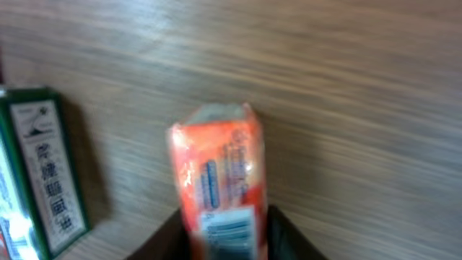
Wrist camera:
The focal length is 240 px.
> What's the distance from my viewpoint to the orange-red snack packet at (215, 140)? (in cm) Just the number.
6.9
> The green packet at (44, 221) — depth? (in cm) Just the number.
12.3
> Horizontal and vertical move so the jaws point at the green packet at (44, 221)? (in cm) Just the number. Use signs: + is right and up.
-9.8, -2.4
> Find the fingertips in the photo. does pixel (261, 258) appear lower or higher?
lower
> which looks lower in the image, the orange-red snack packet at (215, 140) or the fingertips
the fingertips
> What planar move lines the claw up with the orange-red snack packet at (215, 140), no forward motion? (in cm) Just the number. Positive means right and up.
-0.4, 3.9
